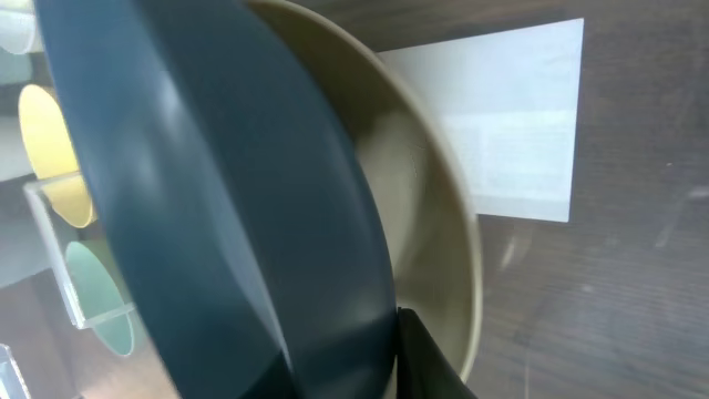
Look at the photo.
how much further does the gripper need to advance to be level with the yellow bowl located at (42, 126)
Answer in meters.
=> approx. 0.250 meters
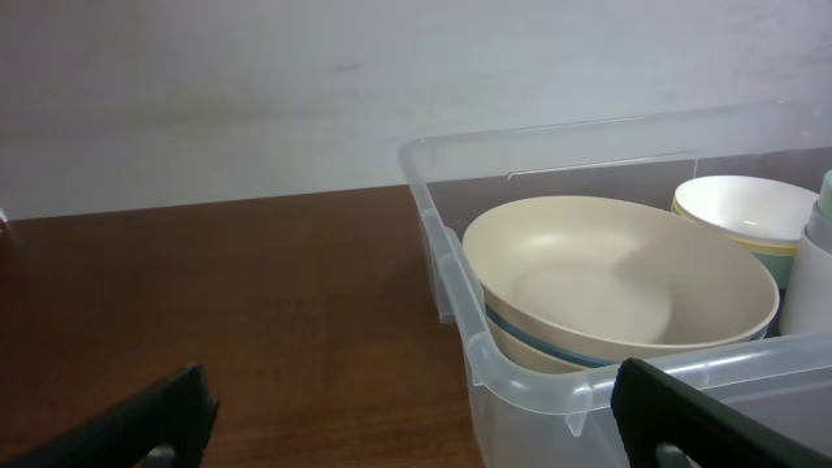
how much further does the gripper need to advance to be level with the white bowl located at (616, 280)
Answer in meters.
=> approx. 0.227 meters
